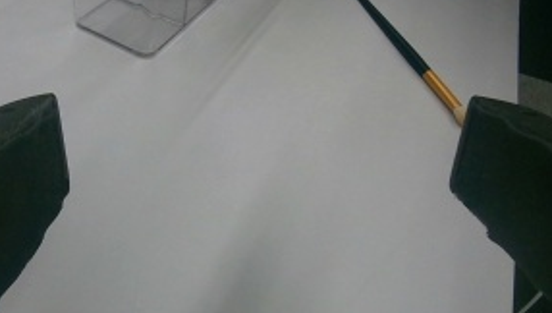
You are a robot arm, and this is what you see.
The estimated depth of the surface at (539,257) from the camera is 7.7 centimeters.
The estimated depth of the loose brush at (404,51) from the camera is 31.6 centimeters.
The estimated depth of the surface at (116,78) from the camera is 23.5 centimeters.
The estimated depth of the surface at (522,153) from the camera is 7.9 centimeters.
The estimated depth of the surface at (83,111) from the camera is 21.5 centimeters.
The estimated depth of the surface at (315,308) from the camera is 18.6 centimeters.
